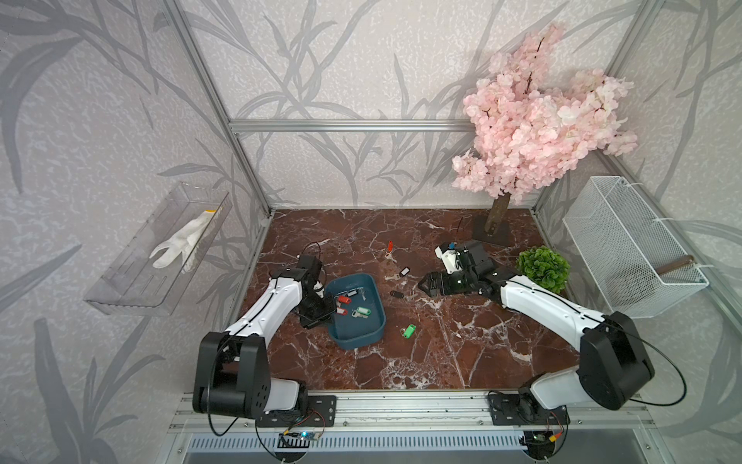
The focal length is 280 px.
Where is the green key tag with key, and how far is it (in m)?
(408, 333), 0.888 m
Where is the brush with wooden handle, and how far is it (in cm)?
(690, 260), 60.6 cm
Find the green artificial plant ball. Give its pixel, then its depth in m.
(543, 265), 0.877 m
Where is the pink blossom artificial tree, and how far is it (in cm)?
(531, 122), 62.9 cm
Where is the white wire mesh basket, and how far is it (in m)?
(644, 274), 0.617 m
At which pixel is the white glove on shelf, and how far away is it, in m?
(187, 242), 0.644 m
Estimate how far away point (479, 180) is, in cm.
78.6
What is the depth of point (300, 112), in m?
0.947
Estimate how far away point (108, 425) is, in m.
0.573
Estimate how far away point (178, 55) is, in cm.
76.3
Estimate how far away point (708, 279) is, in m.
0.577
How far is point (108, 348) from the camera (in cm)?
58.1
